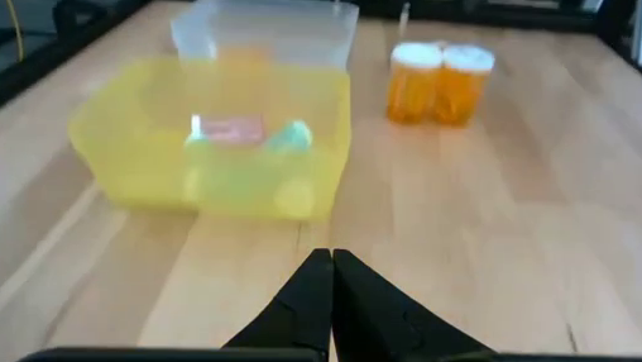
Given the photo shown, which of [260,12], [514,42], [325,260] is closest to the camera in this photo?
[325,260]

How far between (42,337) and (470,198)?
1.027 ft

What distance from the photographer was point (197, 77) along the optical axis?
0.35 metres

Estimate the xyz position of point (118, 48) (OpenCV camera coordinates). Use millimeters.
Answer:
(-270, -176, 531)

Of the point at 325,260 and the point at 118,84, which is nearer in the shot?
the point at 325,260

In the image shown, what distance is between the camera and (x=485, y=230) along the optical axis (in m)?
0.31

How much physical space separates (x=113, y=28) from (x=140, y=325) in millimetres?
517

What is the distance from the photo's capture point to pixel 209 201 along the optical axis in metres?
0.29

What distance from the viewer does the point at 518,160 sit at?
391mm

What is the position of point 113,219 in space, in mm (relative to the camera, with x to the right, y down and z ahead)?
(-152, 28, 287)

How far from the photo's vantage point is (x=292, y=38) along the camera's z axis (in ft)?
1.39

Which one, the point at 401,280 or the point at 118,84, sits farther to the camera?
the point at 118,84

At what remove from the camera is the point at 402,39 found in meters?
0.63

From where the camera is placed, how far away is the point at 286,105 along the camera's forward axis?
1.206 ft

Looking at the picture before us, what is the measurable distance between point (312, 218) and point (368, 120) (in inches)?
6.47

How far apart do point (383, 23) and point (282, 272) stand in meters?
0.54

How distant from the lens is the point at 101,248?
10.42 inches
